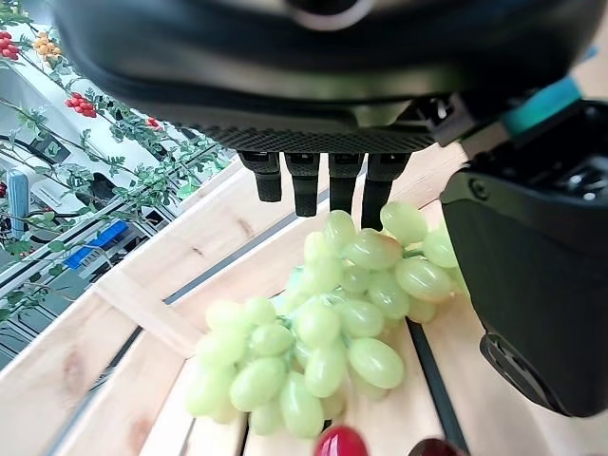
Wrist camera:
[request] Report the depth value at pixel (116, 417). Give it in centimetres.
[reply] About 25.5 cm.
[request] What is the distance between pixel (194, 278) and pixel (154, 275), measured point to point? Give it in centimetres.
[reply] About 4.3 cm.
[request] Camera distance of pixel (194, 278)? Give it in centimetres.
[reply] About 32.8 cm.
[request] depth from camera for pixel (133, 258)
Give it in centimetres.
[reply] About 31.5 cm.
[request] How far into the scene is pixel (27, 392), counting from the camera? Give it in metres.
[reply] About 0.222 m.
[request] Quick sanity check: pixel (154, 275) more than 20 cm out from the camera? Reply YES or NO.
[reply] YES.
